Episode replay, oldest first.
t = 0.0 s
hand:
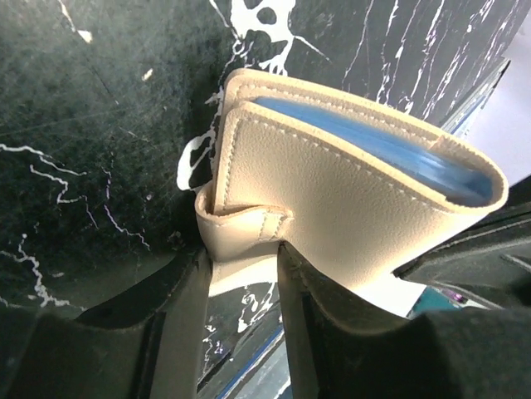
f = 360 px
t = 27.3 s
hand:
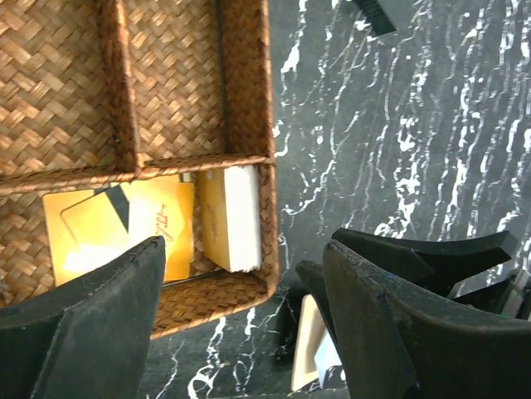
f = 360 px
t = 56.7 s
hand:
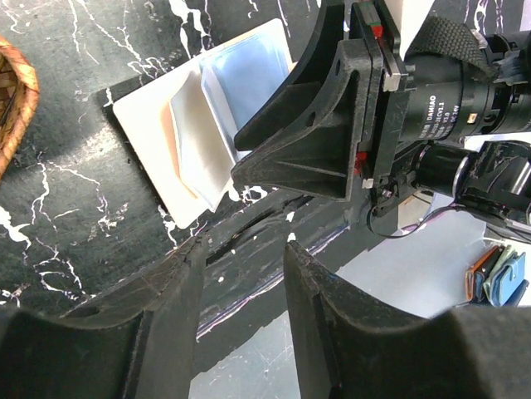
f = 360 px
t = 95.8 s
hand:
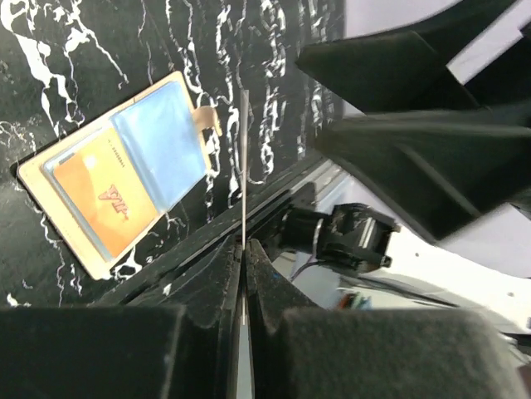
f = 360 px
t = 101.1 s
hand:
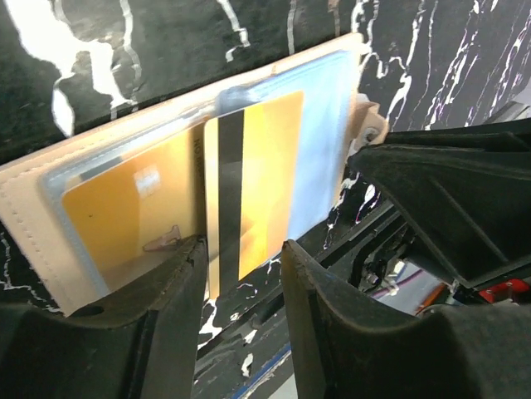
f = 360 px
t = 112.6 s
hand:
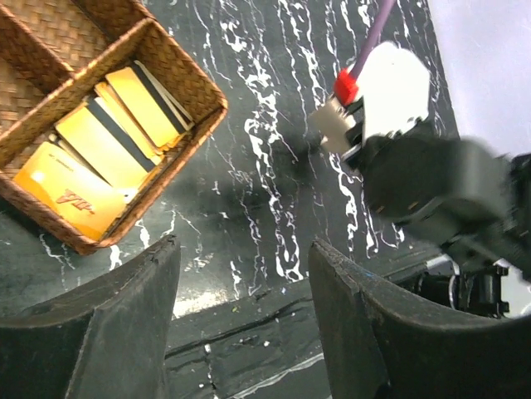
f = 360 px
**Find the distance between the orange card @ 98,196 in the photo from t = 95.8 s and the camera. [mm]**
256 mm

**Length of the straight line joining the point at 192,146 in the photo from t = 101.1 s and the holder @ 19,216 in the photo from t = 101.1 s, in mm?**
58 mm

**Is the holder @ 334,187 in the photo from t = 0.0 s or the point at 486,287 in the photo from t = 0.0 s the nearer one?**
The holder @ 334,187 in the photo from t = 0.0 s

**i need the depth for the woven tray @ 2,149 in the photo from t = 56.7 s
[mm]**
145 mm

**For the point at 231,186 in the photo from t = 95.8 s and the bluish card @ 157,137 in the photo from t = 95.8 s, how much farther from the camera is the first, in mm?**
115 mm

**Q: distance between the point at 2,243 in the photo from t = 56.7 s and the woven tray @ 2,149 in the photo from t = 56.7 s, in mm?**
110 mm

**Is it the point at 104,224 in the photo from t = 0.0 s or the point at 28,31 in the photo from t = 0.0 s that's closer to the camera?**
The point at 28,31 in the photo from t = 0.0 s

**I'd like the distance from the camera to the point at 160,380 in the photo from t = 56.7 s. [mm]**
76 mm

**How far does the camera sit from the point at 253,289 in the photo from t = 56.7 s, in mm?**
383 mm

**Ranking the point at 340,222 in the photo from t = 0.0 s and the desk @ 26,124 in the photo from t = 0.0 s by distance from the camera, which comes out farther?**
The point at 340,222 in the photo from t = 0.0 s

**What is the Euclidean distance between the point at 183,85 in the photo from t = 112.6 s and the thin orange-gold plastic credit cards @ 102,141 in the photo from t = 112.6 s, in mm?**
100 mm

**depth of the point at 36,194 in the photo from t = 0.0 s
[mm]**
79 mm

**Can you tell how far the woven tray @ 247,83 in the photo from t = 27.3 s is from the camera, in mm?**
275 mm

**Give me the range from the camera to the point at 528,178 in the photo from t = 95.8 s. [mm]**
150 mm

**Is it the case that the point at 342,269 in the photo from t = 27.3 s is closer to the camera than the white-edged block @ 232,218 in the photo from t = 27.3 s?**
Yes

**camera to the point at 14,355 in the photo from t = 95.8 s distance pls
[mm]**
30 mm

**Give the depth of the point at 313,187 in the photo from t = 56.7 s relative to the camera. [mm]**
242 mm

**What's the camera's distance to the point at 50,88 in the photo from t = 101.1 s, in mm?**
90 mm

